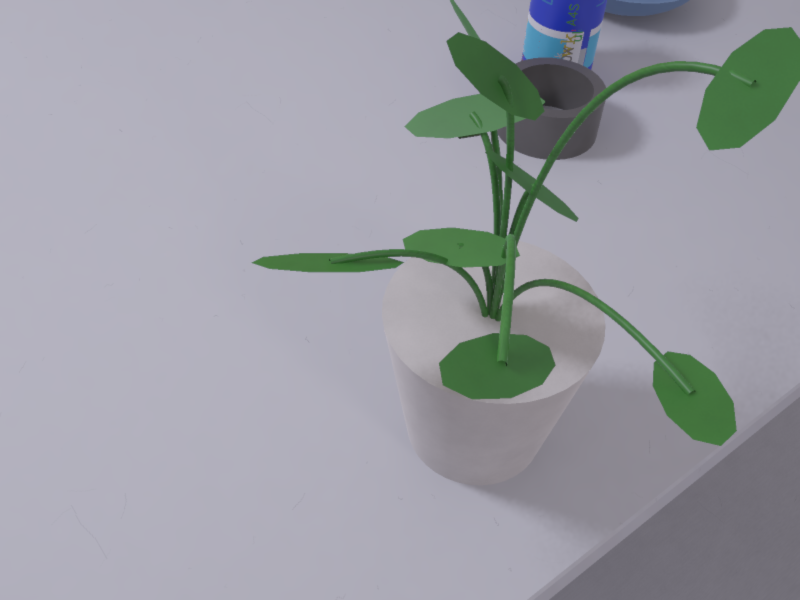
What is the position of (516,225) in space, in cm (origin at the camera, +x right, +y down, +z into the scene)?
(6.3, -4.0, 47.0)

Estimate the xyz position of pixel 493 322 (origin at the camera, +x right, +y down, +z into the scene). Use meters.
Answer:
(0.056, 0.013, 0.518)

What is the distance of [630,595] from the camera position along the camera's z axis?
3.804 feet

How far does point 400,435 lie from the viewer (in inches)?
23.87

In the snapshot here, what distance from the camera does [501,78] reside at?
408 millimetres

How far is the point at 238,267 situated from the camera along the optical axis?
2.333 ft

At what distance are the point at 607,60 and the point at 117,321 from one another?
1.932 feet

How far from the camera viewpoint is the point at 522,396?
48.2cm

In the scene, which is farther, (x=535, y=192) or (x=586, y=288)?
(x=586, y=288)

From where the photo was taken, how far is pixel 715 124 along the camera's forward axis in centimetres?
30.6

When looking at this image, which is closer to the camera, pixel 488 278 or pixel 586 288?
pixel 488 278

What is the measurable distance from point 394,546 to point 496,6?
0.689 meters

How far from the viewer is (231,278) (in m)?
0.702

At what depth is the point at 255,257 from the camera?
72.0 centimetres

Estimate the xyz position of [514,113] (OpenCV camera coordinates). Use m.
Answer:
(0.055, -0.090, 0.418)

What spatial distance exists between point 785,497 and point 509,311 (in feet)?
3.653

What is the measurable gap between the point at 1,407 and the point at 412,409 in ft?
0.976

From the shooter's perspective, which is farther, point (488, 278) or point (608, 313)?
point (488, 278)

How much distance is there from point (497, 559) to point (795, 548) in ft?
2.788

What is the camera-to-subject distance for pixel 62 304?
2.223 ft

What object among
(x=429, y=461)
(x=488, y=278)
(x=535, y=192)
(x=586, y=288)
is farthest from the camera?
(x=429, y=461)

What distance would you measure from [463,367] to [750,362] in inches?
17.46

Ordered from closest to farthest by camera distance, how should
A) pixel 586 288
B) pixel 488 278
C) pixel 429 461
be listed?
pixel 488 278
pixel 586 288
pixel 429 461
